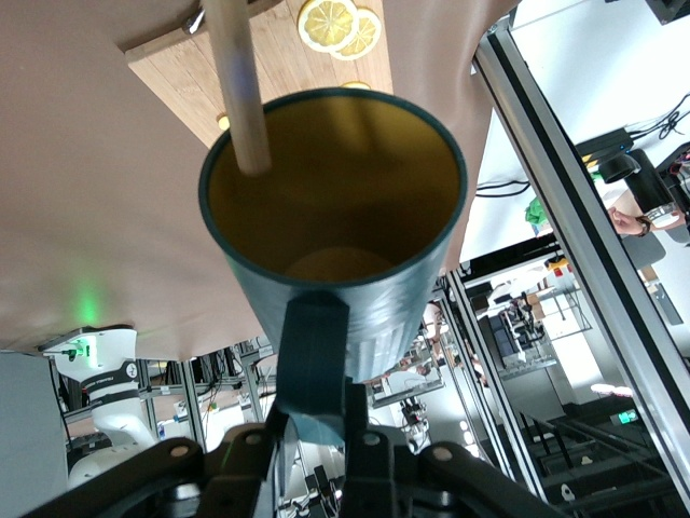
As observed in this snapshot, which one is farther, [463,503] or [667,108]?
[667,108]

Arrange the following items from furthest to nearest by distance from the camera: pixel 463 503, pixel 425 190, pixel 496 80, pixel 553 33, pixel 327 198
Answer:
pixel 553 33 > pixel 496 80 > pixel 327 198 > pixel 425 190 > pixel 463 503

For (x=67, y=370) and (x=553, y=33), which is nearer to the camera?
(x=553, y=33)

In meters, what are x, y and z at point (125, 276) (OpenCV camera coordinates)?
(-0.436, 0.026, 0.814)

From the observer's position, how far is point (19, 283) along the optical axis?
0.708 m

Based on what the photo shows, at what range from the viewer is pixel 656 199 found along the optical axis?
1.028 metres

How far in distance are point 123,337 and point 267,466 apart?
1.138 metres

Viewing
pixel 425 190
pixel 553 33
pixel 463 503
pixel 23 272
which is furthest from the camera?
pixel 23 272

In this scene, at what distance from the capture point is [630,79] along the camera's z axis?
2.317 feet

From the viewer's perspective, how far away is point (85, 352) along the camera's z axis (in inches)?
40.62

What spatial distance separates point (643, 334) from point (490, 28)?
0.363 meters

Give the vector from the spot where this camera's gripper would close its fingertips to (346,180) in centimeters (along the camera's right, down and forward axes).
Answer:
(1.0, -9.9, 2.4)

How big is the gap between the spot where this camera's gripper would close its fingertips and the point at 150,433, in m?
1.103

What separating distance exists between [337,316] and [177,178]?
1.747ft

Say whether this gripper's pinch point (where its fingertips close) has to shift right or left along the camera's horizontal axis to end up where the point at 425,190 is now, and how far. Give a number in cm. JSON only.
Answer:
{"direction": "right", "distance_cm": 4.1}

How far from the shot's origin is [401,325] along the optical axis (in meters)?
0.148

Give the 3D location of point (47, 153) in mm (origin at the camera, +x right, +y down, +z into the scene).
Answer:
(-334, -122, 460)

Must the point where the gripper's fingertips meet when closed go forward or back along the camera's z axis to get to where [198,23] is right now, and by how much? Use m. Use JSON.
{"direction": "forward", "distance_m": 0.198}

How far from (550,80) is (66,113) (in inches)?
25.58

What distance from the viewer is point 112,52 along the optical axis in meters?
0.374

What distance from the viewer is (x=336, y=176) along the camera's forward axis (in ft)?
0.611

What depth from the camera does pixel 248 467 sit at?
10.1 centimetres

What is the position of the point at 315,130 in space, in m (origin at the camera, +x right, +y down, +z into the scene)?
(-0.013, -0.053, 0.165)

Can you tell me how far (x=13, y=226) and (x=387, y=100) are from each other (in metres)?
0.618

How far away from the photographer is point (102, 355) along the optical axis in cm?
103.5

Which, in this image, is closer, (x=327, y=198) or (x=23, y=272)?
(x=327, y=198)

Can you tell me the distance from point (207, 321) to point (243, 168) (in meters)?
1.213
